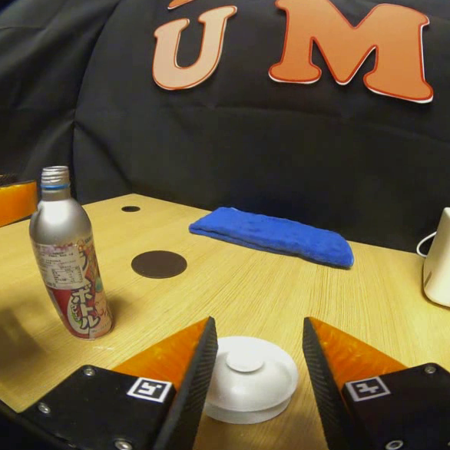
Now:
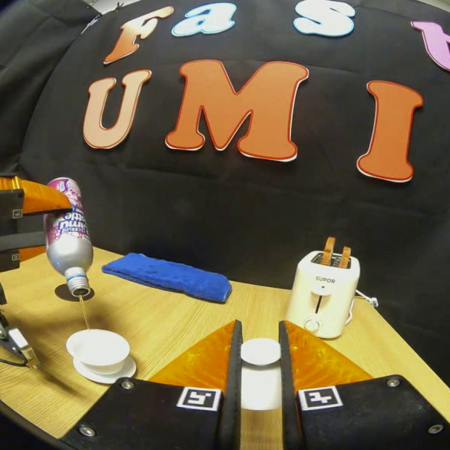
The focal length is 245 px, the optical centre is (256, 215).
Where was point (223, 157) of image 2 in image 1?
[344, 93]
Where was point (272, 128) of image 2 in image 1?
[403, 67]
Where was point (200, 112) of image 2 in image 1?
[312, 43]
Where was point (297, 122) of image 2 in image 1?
[428, 64]
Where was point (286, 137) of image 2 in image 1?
[419, 77]
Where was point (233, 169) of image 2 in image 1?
[357, 107]
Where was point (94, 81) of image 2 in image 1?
[160, 25]
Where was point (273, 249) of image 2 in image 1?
[397, 205]
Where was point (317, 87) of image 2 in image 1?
[438, 36]
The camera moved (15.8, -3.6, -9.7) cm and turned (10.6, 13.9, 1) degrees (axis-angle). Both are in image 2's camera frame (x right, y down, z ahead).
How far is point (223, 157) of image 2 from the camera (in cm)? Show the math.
Match in image 1: (344, 93)
Lens distortion: too large to triangulate
Estimated depth: about 62.8 cm
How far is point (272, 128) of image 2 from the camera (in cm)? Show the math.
Match in image 1: (403, 67)
Lens distortion: too large to triangulate
Estimated depth: about 57.9 cm
